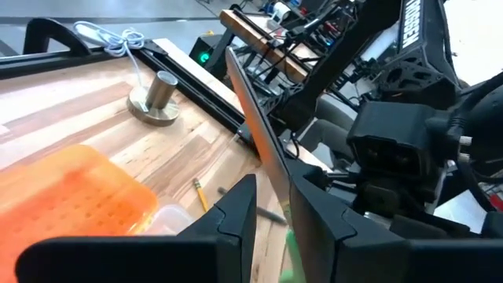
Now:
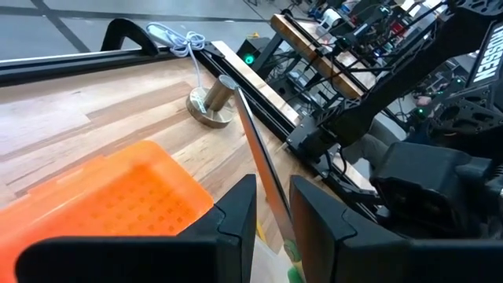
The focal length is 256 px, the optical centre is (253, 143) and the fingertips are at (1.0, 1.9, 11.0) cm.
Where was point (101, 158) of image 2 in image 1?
[22, 168]
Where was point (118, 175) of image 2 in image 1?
[45, 184]
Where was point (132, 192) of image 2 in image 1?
[64, 201]
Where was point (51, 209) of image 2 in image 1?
out of view
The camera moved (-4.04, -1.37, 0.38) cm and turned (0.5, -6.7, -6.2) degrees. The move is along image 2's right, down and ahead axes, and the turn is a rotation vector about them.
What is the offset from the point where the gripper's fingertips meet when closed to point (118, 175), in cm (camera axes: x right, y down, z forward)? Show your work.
Same point in image 1: (45, 184)
Lens distortion: small
With the camera's turn undone = (45, 184) rotated by (-0.5, 6.7, 6.2) degrees = (87, 163)
Parallax in x = 87 - 118 = -31 px
Pixels from centre = 87 - 253 = -166 px
Depth = (focal length · move right - pixels from centre · move ahead) / parallax = (256 · (-4.04) - (-166) · 0.38) / (-31) = (-1034.24 - (-63.08)) / (-31) = -971.16 / (-31) = 31.3 cm
Right of the camera ≈ -16.8 cm
Down from the camera ≈ 3.9 cm
Offset = (right, down, depth) - fingertips = (-16.8, 3.9, 31.3) - (1.0, 1.9, 11.0) = (-17.8, 2.0, 20.3) cm
Would the fingertips close on that exact spot? no
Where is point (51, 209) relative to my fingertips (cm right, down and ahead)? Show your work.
Same point in image 1: out of view, so can't triangulate
Depth by eye ≈ 24.7 cm
Right of the camera ≈ -19.8 cm
Down from the camera ≈ 6.5 cm
Offset = (right, down, depth) - fingertips = (-19.8, 6.5, 24.7) - (1.0, 1.9, 11.0) = (-20.8, 4.6, 13.7) cm
Would the fingertips close on that exact spot? no
